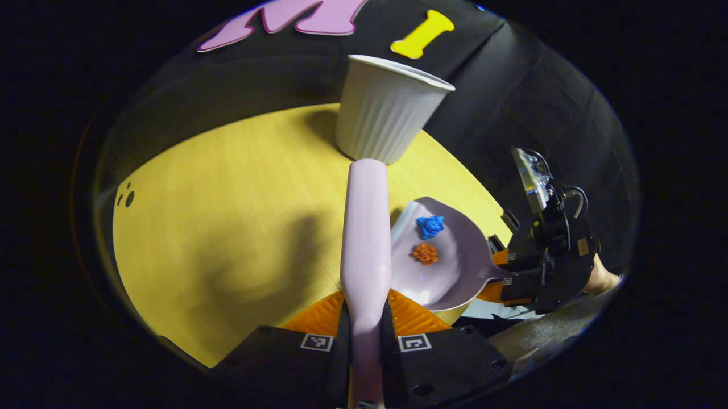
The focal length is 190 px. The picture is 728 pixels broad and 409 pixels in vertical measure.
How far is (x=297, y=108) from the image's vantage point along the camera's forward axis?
39.6cm

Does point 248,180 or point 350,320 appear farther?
point 248,180

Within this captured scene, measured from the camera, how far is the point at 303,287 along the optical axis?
0.634ft

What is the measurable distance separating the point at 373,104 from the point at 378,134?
0.06 m

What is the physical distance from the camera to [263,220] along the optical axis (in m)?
0.22

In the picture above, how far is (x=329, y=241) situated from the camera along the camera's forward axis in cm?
23.6

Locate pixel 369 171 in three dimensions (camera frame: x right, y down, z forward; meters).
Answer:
(0.004, -0.032, 0.137)

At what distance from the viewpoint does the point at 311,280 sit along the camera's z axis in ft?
0.66

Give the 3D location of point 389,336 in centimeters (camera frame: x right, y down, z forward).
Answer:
(1.4, 7.8, 7.4)

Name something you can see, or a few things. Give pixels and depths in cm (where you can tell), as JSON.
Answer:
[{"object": "round yellow table", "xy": [227, 216], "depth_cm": 20.6}, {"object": "dustpan", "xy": [449, 267]}, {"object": "white ribbed bin", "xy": [387, 110], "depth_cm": 23.4}, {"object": "pale pink broom", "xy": [365, 232], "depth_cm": 11.4}]

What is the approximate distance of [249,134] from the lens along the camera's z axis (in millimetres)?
303

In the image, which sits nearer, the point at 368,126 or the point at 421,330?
the point at 421,330

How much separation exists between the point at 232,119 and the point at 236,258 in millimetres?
366

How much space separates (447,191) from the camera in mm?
363

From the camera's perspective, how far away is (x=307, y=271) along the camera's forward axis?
0.21 meters

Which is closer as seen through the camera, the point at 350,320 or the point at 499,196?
the point at 350,320

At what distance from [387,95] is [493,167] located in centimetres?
52.8

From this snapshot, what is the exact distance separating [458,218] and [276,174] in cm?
30.6
